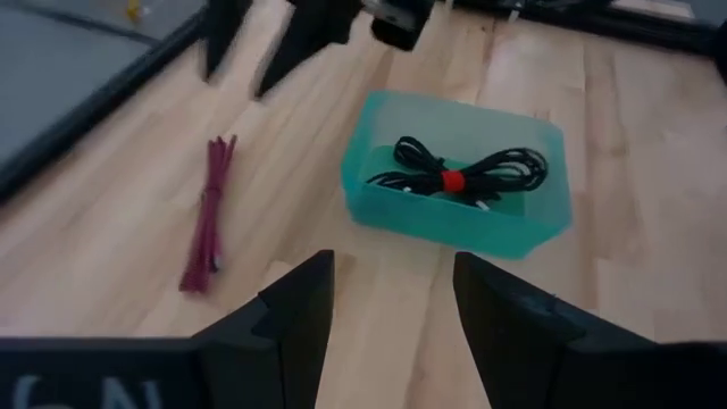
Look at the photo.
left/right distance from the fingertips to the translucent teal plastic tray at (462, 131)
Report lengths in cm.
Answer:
Right by 9 cm.
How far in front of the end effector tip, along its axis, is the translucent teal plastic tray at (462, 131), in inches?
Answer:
11 in.
